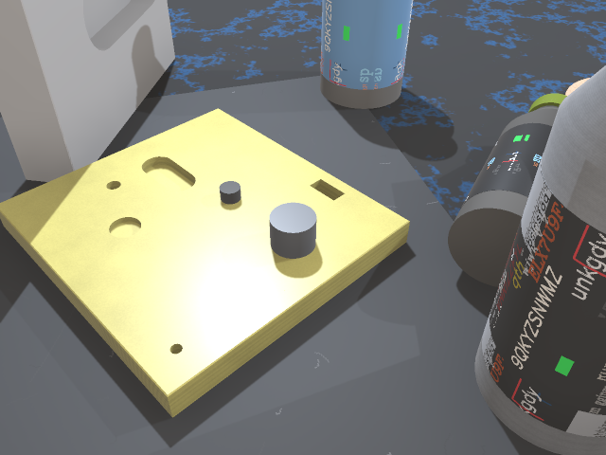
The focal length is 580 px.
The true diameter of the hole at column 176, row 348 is 0.5 centimetres.
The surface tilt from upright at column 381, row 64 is 0 degrees.
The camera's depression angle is 41 degrees.
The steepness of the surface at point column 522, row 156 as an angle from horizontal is 11 degrees.
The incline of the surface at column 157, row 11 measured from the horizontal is 90 degrees.
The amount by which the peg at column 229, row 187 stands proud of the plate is 0.7 centimetres.
